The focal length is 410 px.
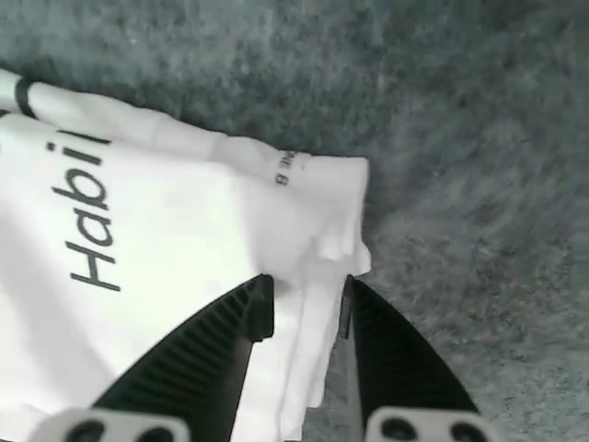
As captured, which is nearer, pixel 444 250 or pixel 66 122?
pixel 66 122

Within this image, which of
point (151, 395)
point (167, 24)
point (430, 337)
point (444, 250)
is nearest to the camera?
point (151, 395)

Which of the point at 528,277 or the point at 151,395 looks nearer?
the point at 151,395

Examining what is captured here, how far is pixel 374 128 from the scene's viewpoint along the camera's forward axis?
0.431ft

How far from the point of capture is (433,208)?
5.77 inches

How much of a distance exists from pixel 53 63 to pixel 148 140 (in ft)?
0.129

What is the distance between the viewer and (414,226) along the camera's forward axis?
0.496 feet

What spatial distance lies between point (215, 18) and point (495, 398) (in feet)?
0.678

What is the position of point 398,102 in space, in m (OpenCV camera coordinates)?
(0.029, -0.036, 0.127)

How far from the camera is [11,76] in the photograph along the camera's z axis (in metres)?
0.124

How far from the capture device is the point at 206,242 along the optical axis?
0.128 m

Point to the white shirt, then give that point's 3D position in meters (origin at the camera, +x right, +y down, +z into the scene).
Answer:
[167,231], at (-0.042, 0.003, 0.128)

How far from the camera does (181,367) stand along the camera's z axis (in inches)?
3.56

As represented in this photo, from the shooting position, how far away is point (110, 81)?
0.127 metres

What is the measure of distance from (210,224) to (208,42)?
52 mm

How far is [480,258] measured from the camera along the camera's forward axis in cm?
15.8

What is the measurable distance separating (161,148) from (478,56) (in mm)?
94

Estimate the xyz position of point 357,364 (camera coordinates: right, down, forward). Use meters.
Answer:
(0.012, 0.032, 0.093)
